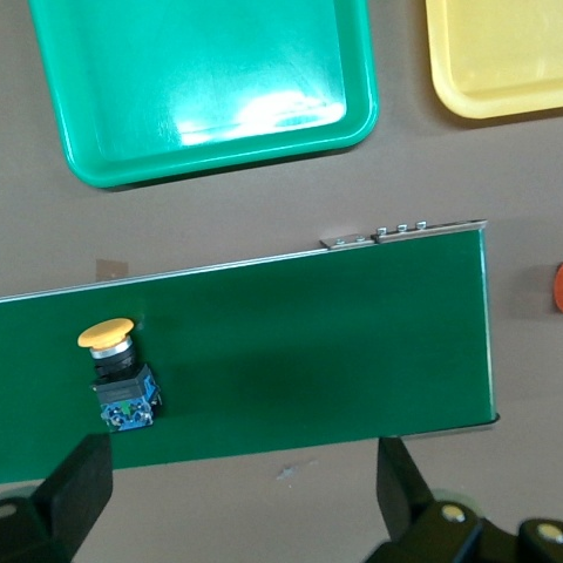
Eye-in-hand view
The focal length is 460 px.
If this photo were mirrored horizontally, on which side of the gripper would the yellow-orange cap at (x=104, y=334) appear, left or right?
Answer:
right
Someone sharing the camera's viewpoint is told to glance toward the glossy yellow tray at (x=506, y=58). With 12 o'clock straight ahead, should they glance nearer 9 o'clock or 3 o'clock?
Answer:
3 o'clock
